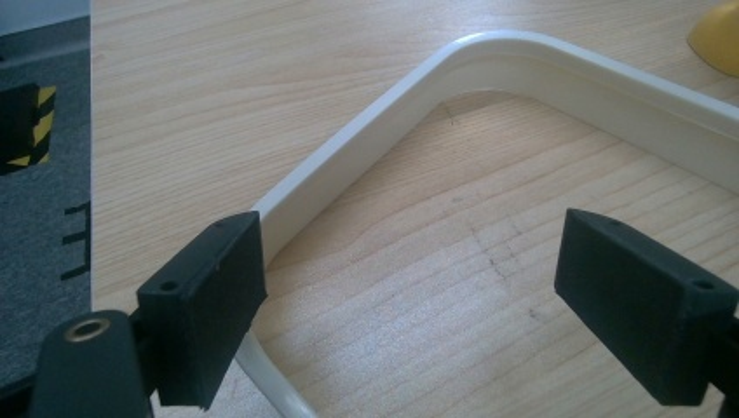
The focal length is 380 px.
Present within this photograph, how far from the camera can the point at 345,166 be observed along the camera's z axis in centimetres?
15.1

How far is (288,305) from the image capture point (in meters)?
0.139

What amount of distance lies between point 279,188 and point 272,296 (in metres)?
0.043

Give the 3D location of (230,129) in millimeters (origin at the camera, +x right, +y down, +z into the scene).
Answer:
(-69, -39, 188)

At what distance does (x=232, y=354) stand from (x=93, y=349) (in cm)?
2.8

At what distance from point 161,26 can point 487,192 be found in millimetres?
225

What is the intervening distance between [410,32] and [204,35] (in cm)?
12.5

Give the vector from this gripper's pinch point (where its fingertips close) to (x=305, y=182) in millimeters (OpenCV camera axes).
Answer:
(-32, -17, 18)

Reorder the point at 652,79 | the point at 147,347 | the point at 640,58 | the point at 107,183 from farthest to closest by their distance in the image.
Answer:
the point at 640,58 → the point at 107,183 → the point at 652,79 → the point at 147,347

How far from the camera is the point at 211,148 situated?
182mm

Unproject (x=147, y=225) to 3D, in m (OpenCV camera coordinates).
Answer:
(-0.095, 0.007, 0.161)

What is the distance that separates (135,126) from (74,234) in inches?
35.07

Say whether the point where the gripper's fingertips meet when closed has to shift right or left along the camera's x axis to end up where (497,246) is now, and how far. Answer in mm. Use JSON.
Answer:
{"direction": "right", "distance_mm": 40}

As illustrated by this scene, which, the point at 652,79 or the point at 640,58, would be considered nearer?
the point at 652,79

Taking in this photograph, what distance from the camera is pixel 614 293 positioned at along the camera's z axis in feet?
0.254

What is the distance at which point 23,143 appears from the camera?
3.331 ft

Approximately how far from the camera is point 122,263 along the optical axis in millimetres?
152

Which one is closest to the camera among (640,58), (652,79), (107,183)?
(652,79)

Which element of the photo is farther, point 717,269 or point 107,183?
point 107,183

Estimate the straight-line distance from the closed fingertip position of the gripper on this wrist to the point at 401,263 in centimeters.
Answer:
3.5

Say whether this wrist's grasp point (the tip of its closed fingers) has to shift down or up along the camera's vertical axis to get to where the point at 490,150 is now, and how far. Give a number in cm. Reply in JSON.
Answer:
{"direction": "up", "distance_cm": 3.4}

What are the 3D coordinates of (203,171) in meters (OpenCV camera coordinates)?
(-0.078, -0.017, 0.175)

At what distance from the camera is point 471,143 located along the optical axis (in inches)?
6.92

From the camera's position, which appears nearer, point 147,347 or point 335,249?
point 147,347

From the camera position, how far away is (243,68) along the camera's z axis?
0.698 feet

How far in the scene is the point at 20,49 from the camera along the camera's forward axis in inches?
47.26

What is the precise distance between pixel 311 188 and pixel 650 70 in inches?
7.45
